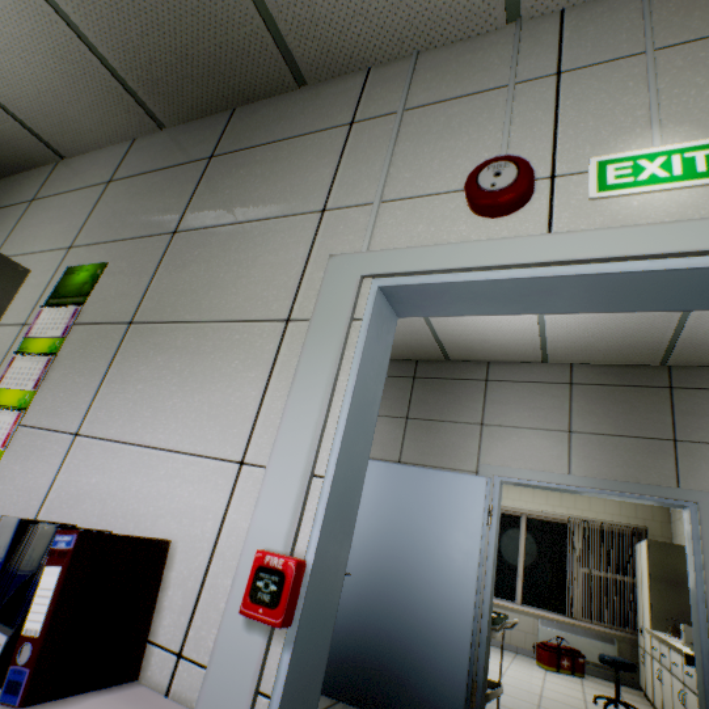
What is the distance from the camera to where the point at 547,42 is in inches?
60.5

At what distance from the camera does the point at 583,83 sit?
1372 mm

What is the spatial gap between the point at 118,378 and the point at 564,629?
8.33 metres

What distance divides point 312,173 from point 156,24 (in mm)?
1115

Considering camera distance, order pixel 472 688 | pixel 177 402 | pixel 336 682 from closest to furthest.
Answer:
pixel 177 402
pixel 472 688
pixel 336 682

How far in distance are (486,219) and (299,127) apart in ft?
3.78

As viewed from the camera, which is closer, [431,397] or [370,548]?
[370,548]

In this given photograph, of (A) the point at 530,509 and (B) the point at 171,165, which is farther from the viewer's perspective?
(A) the point at 530,509

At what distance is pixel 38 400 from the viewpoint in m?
1.85

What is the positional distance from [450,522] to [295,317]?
3.09m

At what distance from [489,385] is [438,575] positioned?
1.90 meters

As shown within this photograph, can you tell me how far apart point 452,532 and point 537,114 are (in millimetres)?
3403

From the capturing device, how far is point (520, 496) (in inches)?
324

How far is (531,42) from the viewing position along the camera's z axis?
5.16 ft

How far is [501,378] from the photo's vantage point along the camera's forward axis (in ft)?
14.2

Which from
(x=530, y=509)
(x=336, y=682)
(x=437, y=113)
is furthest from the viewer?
(x=530, y=509)

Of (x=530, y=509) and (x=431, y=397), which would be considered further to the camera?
(x=530, y=509)

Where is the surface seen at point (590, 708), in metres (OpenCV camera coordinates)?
(2.83, 4.24, 4.82)

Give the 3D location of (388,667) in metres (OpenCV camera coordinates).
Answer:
(0.29, 2.64, 3.47)

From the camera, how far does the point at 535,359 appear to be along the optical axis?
4174mm

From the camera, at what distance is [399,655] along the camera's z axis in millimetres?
3481

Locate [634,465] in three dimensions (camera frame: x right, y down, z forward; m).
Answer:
(2.43, 0.96, 3.49)

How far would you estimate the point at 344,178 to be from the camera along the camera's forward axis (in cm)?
167
